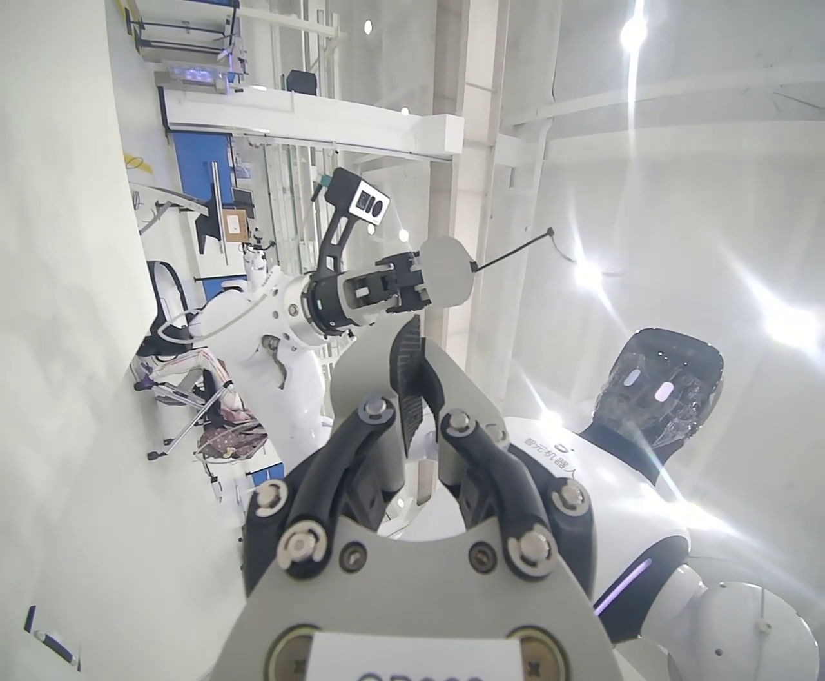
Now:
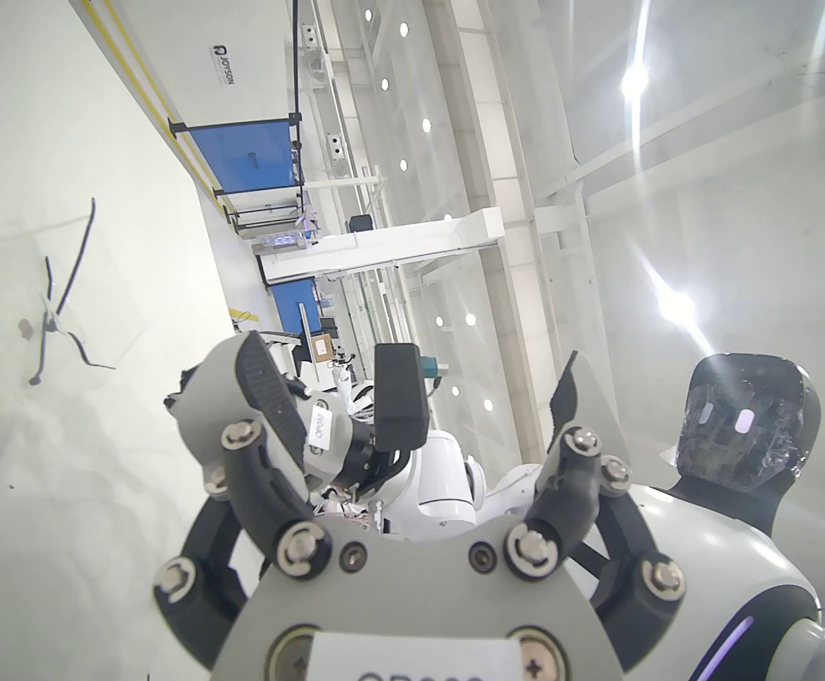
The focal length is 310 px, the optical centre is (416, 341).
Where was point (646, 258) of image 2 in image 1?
[576, 220]
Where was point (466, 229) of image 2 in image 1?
[423, 132]
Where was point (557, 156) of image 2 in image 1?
[536, 82]
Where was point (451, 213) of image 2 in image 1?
[410, 107]
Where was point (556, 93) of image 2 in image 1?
[557, 11]
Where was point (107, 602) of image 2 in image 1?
out of view
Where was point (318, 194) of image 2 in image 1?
[252, 27]
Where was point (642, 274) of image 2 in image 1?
[569, 234]
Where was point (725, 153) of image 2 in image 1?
[686, 141]
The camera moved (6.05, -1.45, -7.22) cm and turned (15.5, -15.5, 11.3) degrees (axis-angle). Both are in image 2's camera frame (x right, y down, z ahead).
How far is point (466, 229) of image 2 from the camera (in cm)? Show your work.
In image 1: (423, 132)
Lens distortion: small
Without the rotation = (423, 132) rotated by (-15.5, 15.5, -11.3) degrees = (473, 228)
Shift in x = 473 - 466 = 7 px, too small to triangulate
Depth by eye ~ 379.8 cm
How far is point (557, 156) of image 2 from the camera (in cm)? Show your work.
In image 1: (536, 82)
Lens distortion: too large to triangulate
Depth by eye ~ 331.0 cm
